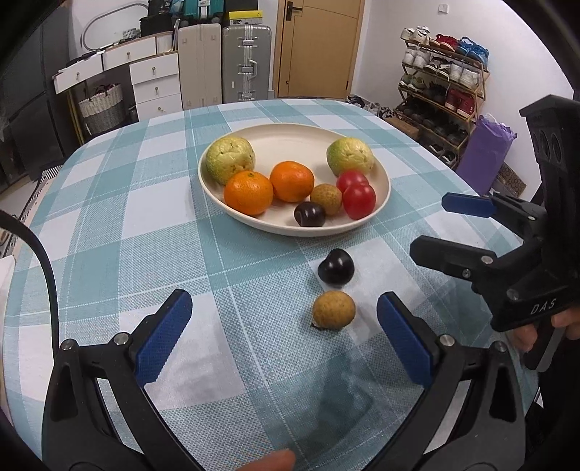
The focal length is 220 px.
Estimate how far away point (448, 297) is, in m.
0.164
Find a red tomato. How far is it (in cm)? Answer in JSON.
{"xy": [359, 198], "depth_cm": 20.4}
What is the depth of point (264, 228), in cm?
18.6
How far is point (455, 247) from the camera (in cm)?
9.6
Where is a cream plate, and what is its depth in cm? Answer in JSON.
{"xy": [305, 144], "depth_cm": 32.5}
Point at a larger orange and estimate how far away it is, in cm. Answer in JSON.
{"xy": [293, 180], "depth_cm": 21.5}
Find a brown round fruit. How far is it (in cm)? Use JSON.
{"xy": [327, 195], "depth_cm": 21.0}
